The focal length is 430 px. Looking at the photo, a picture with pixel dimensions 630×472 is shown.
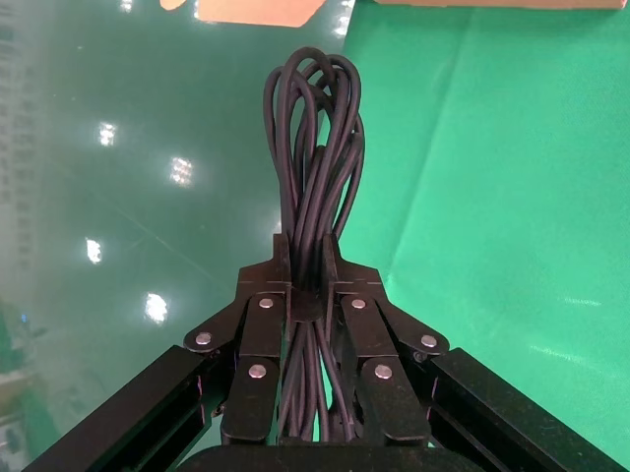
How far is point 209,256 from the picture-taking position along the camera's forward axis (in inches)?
20.29

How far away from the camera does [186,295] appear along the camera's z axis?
1.801 ft

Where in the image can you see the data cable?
[313, 148]

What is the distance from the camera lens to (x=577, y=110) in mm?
293

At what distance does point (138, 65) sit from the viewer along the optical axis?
1.877ft

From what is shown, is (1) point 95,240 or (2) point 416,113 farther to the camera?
(1) point 95,240

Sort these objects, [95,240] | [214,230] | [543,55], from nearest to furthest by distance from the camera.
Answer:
[543,55]
[214,230]
[95,240]

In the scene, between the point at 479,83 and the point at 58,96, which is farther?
the point at 58,96

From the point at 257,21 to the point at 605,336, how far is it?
406mm

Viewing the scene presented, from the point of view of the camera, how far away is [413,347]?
10.8cm

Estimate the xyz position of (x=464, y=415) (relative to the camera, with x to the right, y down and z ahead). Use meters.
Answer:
(0.032, 0.039, 0.095)

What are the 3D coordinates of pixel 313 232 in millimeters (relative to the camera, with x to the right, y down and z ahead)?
(-1, -1, 159)

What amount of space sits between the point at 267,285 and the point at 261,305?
0.01m

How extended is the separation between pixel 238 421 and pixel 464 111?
311 millimetres

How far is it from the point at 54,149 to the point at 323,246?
2.594 ft

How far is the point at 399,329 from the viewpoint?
11.5 cm

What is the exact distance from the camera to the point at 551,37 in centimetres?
29.8

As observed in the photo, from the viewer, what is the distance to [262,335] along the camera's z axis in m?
0.11
